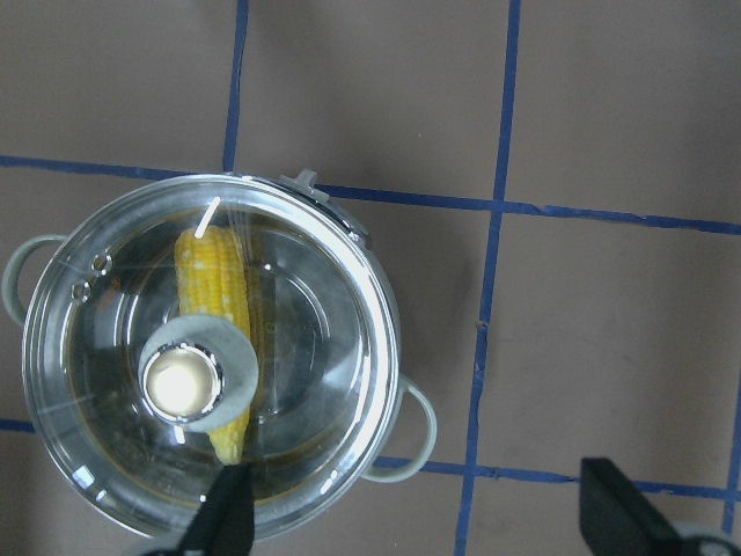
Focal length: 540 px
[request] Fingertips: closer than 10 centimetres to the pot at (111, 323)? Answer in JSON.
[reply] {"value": false}
